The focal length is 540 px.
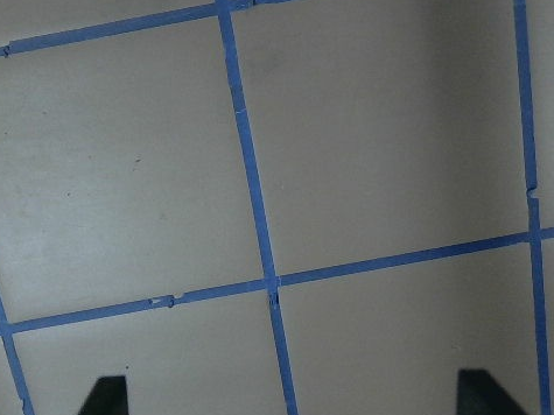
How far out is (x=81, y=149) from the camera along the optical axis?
1.482 ft

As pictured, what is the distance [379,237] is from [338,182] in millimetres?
63

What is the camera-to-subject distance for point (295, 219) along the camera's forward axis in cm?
48.0

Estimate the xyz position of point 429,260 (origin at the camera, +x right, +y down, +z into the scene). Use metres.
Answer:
(0.137, 0.048, 0.498)

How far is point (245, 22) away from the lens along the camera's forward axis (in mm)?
436

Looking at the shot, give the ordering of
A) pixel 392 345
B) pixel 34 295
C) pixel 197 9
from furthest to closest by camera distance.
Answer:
pixel 392 345
pixel 34 295
pixel 197 9

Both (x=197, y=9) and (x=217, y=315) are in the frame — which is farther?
(x=217, y=315)

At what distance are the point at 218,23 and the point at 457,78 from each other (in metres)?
0.204

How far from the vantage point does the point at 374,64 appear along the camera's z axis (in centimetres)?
45.1

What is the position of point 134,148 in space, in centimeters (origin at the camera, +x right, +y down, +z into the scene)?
(-12.1, -5.0, 45.5)

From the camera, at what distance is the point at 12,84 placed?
435 millimetres

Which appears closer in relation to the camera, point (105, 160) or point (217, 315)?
point (105, 160)

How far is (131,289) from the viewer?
0.485 meters

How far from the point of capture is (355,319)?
1.663 feet

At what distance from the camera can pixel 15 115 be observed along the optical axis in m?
0.441

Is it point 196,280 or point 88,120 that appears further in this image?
point 196,280

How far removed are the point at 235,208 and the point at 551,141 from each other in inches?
10.96

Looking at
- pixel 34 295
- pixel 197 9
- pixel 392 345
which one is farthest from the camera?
pixel 392 345

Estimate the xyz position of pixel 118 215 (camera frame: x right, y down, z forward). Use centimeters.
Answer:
(-13.8, 0.7, 46.8)

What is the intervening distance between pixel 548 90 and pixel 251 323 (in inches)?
12.90

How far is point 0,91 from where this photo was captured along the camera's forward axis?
0.435 metres

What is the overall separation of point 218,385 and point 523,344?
0.288 m

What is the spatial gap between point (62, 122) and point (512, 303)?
432 millimetres
